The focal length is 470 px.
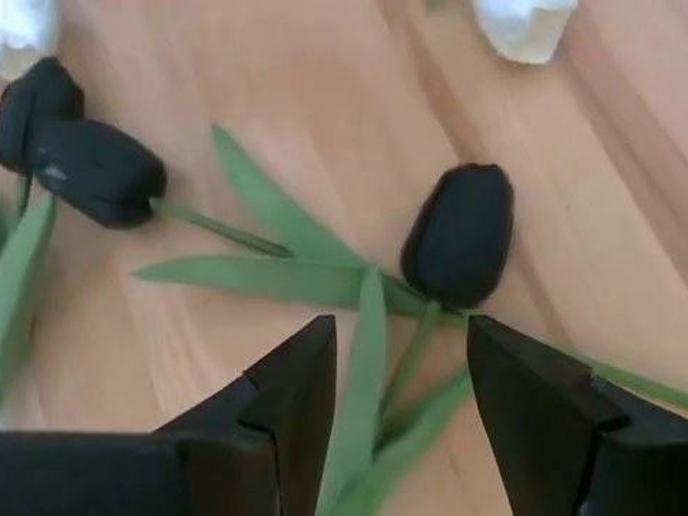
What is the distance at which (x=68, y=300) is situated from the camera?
0.19 meters

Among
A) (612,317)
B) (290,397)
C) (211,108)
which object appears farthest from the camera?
(211,108)

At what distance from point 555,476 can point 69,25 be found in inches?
9.87

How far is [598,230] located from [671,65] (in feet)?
0.21

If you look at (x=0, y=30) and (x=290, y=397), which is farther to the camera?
(x=0, y=30)

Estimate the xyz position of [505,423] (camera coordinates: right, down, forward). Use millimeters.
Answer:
(30, 31, 84)

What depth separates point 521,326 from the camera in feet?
0.49

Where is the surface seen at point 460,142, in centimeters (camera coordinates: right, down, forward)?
(4.2, -4.1, 16.5)

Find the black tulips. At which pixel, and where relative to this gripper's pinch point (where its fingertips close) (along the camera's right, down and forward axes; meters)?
(95, 171), offset (-0.099, -0.050, 0.052)

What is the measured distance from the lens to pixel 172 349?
174mm

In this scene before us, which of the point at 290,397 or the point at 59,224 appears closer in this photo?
the point at 290,397

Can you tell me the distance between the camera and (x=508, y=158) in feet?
0.53

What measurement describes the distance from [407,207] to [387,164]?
1.8cm

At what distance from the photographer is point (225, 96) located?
0.19 meters

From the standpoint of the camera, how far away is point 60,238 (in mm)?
192

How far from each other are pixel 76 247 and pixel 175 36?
96 millimetres

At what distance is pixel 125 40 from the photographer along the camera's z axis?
203 mm

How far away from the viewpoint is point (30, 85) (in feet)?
0.57
